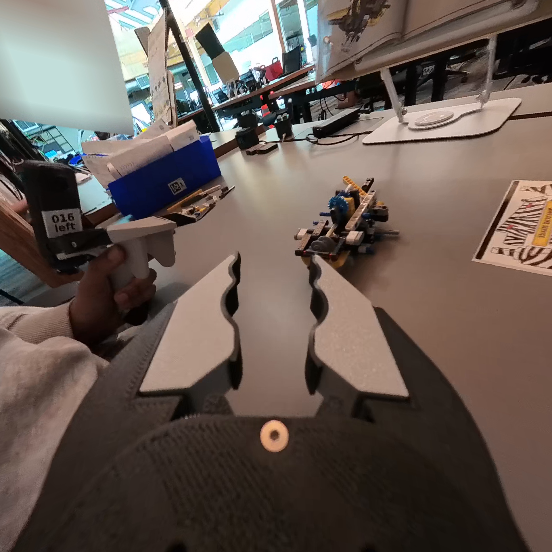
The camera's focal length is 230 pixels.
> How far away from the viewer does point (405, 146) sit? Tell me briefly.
About 0.42 meters from the camera.
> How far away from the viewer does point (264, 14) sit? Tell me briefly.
About 4.98 meters from the camera.
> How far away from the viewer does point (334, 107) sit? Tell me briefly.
About 4.14 meters from the camera.
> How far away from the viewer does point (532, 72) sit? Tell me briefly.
About 1.48 meters from the camera.
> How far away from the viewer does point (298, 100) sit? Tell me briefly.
About 2.14 meters from the camera.
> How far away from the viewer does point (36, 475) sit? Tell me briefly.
About 0.14 meters from the camera.
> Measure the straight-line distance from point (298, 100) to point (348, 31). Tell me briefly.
Close to 2.15 meters.
